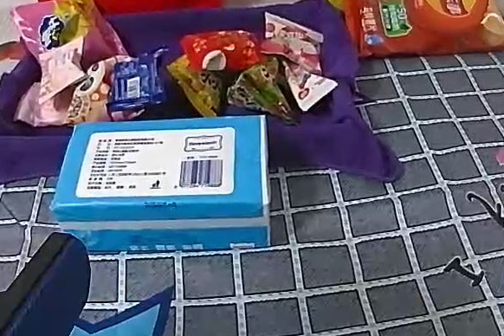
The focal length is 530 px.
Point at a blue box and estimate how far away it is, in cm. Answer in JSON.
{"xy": [137, 184], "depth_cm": 35.9}
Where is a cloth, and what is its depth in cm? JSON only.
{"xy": [333, 137], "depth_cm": 43.7}
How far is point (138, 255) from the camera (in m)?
0.370
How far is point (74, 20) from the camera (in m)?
0.525
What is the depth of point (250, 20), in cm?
59.1
